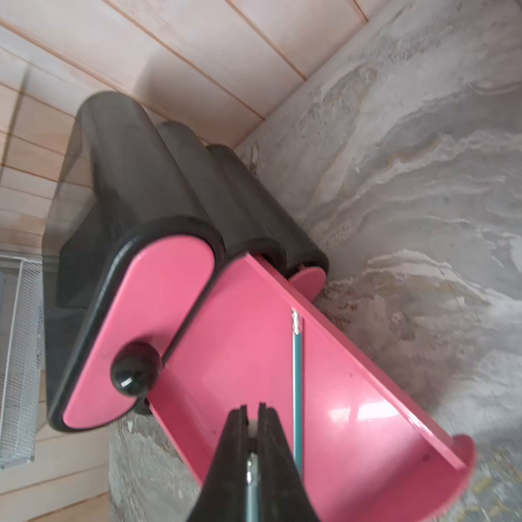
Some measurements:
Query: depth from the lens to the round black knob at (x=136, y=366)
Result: I'd estimate 18.0 cm.
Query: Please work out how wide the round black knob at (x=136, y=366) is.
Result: Best guess: 2.8 cm.
